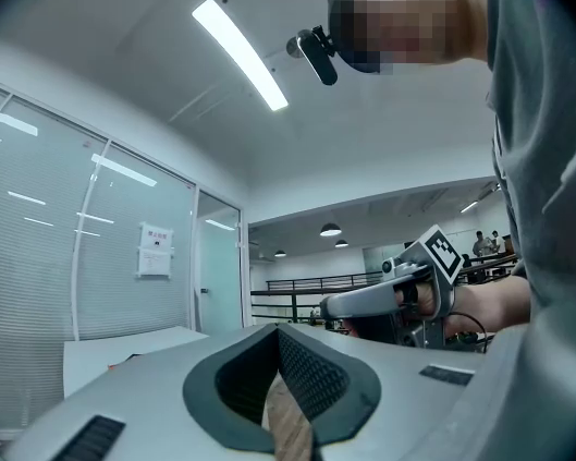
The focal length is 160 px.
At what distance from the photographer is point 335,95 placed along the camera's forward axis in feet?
6.819

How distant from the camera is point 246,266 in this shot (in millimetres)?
2567

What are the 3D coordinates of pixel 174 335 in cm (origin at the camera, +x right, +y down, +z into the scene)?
(-90.3, 83.4, 99.9)

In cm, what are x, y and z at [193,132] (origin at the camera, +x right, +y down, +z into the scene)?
(-128.9, -137.7, 189.3)

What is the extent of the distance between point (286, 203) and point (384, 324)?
2522mm

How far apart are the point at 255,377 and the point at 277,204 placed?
8.732 feet

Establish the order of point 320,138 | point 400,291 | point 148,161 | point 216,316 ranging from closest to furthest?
point 400,291 < point 148,161 < point 216,316 < point 320,138

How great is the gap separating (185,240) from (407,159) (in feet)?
10.135

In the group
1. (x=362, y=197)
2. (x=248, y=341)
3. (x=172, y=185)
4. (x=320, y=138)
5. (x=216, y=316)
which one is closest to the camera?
(x=248, y=341)

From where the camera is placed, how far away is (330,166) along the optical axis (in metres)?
2.461

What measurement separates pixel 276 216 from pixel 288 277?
3411mm

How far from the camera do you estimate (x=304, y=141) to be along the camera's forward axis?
2739mm

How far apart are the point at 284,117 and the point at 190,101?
1.488 meters

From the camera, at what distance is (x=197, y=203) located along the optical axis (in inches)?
71.90

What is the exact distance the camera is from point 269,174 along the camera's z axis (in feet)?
9.351

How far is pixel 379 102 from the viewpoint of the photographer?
213.1 centimetres

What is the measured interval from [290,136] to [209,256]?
2421 millimetres

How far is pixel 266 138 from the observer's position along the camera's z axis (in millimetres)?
2747

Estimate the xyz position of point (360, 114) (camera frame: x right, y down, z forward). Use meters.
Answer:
(1.265, -1.995, 2.409)

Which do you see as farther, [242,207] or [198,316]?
[242,207]

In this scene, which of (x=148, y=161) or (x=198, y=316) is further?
(x=198, y=316)

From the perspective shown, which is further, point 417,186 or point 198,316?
point 417,186

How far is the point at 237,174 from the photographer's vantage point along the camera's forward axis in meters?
2.739
